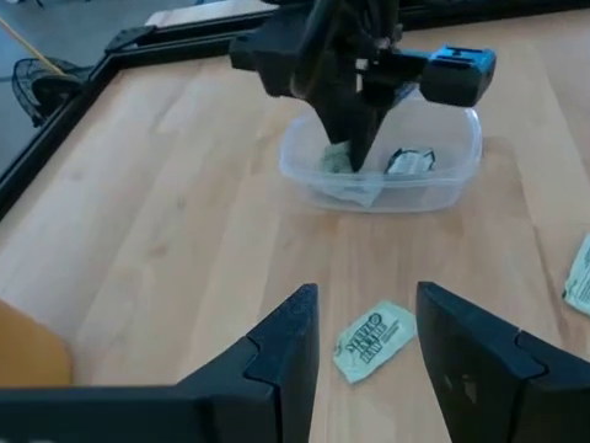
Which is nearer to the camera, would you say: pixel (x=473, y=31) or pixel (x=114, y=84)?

Pixel (x=473, y=31).

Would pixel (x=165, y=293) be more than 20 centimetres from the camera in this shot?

Yes.

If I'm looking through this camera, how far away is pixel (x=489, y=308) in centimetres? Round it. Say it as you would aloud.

Twenty-three centimetres.

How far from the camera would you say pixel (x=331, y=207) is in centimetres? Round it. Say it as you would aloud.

Thirty-two centimetres.

